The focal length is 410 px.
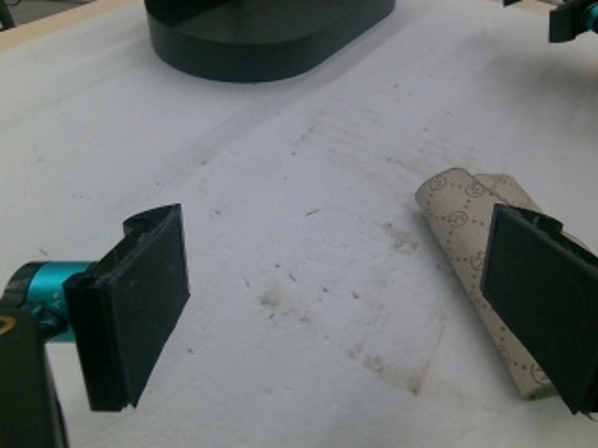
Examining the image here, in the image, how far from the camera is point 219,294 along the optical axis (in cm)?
17.9

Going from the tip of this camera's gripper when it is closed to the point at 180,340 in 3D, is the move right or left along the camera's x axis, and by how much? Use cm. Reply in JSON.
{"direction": "left", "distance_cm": 5.7}

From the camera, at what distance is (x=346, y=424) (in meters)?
0.146

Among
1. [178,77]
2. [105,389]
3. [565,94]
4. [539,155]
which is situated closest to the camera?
[105,389]

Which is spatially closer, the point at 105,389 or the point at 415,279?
the point at 105,389

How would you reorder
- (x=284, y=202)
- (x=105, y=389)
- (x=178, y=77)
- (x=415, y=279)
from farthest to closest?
(x=178, y=77), (x=284, y=202), (x=415, y=279), (x=105, y=389)

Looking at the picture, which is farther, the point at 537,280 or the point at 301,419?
the point at 301,419

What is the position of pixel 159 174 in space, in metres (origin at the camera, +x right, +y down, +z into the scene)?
(-0.078, -0.028, 0.228)

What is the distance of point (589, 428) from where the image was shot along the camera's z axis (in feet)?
0.499

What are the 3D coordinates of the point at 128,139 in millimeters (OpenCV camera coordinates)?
(-104, -52, 247)

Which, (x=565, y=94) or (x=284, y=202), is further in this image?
(x=565, y=94)

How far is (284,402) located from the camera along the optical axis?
0.150 meters

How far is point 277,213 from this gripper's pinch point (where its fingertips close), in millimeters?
104

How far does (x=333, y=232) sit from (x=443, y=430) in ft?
0.329

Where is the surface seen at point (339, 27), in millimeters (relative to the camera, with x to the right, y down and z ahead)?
(33, -163, 334)

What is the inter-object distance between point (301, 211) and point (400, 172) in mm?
71

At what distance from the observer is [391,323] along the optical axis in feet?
0.575

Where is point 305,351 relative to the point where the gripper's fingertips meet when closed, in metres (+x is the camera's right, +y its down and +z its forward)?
(-0.007, 0.044, 0.050)

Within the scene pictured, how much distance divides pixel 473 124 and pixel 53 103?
0.288 m

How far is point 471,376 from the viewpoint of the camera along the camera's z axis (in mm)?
162

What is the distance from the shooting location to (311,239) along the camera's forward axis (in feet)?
0.670

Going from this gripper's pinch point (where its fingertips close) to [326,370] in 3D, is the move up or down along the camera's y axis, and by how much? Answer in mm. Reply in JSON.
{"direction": "down", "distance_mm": 50}

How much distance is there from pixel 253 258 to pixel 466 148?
166mm

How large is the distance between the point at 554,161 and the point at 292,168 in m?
0.175

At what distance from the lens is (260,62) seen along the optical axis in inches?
11.46

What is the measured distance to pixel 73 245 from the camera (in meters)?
0.190

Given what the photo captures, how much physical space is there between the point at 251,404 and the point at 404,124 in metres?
0.211
